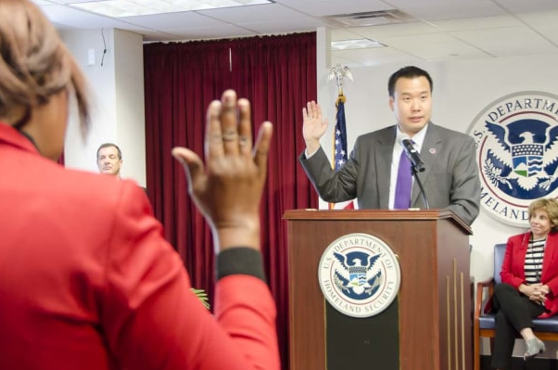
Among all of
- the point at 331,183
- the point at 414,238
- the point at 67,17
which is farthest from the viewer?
the point at 67,17

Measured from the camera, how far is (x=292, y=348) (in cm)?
343

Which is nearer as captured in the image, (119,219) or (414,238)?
(119,219)

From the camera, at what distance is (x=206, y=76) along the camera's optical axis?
7775mm

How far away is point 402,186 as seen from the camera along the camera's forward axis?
3794 millimetres

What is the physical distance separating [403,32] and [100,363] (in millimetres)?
7105

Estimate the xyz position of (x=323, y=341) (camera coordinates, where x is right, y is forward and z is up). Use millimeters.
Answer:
(170, 3335, -605)

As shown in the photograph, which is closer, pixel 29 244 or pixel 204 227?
pixel 29 244

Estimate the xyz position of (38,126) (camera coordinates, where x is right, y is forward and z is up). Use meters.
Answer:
(-0.22, 0.80, 0.05)

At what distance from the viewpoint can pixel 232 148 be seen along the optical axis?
32.9 inches

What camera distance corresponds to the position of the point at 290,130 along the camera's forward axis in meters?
7.42

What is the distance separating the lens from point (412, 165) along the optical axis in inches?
133

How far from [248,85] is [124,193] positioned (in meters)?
6.95

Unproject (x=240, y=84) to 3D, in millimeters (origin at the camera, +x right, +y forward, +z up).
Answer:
(-340, 7667, 885)

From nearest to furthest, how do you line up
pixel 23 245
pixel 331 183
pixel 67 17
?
pixel 23 245, pixel 331 183, pixel 67 17

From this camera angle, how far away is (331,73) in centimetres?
707

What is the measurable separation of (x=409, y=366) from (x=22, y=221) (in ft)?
8.61

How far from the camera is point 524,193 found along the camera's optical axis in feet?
24.1

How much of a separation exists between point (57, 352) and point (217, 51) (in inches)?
281

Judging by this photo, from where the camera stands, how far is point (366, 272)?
10.6 ft

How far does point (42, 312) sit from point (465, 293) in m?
3.03

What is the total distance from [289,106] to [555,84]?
225 centimetres

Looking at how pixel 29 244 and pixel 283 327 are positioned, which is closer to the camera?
pixel 29 244
